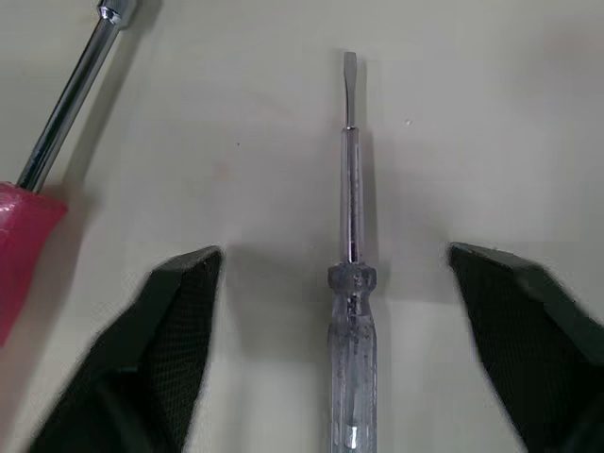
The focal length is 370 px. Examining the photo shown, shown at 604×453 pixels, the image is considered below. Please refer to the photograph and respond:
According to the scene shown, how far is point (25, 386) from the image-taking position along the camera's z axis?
3.92 inches

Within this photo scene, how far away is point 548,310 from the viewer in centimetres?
6.5

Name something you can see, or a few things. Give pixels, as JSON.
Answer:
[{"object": "small clear-handled screwdriver", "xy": [350, 283]}]

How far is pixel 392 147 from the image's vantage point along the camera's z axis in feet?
0.347

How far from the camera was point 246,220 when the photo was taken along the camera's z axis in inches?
4.14

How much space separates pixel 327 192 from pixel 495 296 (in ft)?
0.165

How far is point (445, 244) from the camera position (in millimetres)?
102

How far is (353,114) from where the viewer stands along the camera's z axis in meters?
0.108

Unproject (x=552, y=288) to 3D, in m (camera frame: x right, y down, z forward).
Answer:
(0.048, 0.012, 0.070)

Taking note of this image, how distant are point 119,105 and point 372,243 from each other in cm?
8.5

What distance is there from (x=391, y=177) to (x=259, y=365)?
6.4 cm

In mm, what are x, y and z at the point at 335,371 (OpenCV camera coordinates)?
(9, 38, 97)

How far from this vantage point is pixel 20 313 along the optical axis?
10.3 cm

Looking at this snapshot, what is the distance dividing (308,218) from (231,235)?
0.022m

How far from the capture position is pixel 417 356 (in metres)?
0.097
